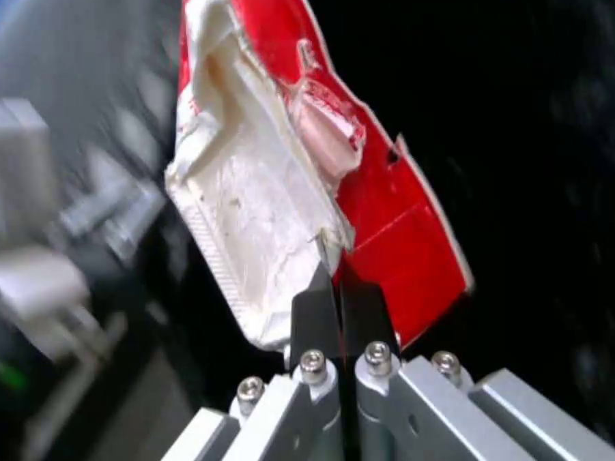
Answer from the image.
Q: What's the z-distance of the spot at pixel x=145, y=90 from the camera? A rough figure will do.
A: Approx. 16 inches
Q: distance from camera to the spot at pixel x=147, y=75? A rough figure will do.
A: Approx. 16 inches
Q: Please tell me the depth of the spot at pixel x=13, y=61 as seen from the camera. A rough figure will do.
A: Approx. 15 inches
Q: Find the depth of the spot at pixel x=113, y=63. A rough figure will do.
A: Approx. 16 inches
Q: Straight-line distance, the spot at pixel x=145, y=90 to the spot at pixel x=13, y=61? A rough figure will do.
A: Approx. 5 inches
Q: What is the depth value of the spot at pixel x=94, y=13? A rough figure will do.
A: Approx. 15 inches
